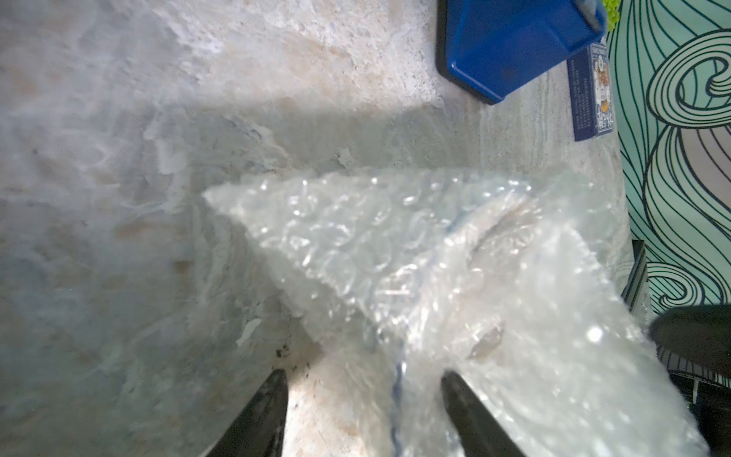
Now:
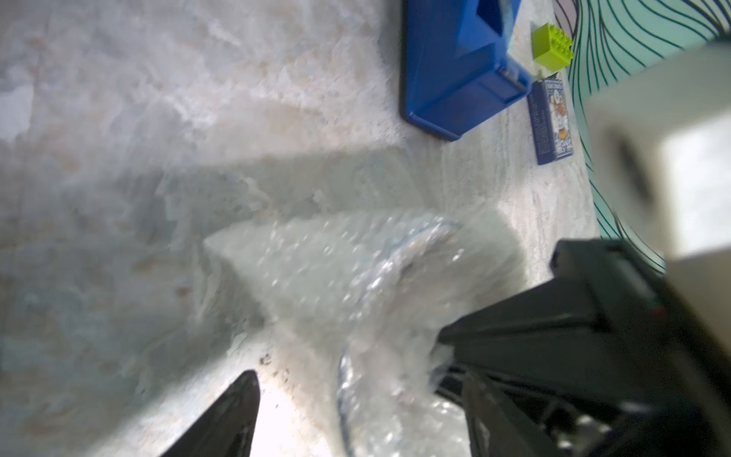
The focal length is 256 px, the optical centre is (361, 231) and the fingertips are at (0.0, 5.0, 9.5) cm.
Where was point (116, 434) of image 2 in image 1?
[97, 444]
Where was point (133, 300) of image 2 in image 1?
[117, 274]
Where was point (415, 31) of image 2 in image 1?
out of view
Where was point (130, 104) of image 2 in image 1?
[108, 13]
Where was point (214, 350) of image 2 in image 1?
[222, 340]
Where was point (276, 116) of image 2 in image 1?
[296, 53]
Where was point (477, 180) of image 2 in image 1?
[515, 153]
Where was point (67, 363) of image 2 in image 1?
[30, 353]
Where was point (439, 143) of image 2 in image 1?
[478, 105]
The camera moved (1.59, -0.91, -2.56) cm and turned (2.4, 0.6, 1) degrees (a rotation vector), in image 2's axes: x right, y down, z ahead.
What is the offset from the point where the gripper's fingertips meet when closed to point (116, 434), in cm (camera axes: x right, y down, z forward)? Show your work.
Same point in image 1: (97, 444)
Lens distortion: small
Without the rotation = (97, 444) rotated by (-2.4, -0.6, -1) degrees = (85, 470)
Parallax in y = 470 - 434 = 36 px
Pixels from centre = 470 - 231 = 239 px
Depth = (focal length * move down - pixels from centre * move ahead) / parallax = (256 * (-0.91) - 239 * (-2.56)) / 36 = (-232.96 - (-611.84)) / 36 = 378.88 / 36 = 10.5 cm
Right of the camera ~ -10.1 cm
Down from the camera ~ 7.8 cm
Offset = (right, down, depth) - fingertips = (-10.1, 7.8, 10.5) - (0.0, 5.0, 9.5) = (-10.1, 2.8, 1.0) cm
Between the fingers? no
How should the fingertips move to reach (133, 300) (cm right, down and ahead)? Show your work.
Same point in image 1: (117, 274)
Lens distortion: small
Without the rotation = (117, 274) rotated by (-2.4, -0.6, -1) degrees = (111, 290)
Parallax in x = 111 - 133 = -22 px
Pixels from centre = 111 - 361 = -250 px
Depth = (focal length * move right - pixels from centre * move ahead) / parallax = (256 * 1.59 - (-250) * (-2.56)) / (-22) = (407.04 - 640) / (-22) = -232.96 / (-22) = 10.6 cm
Right of the camera ~ -9.5 cm
Down from the camera ~ 2.7 cm
Offset = (right, down, depth) - fingertips = (-9.5, 2.7, 10.6) - (0.0, 5.0, 9.5) = (-9.5, -2.3, 1.1) cm
Between the fingers? no
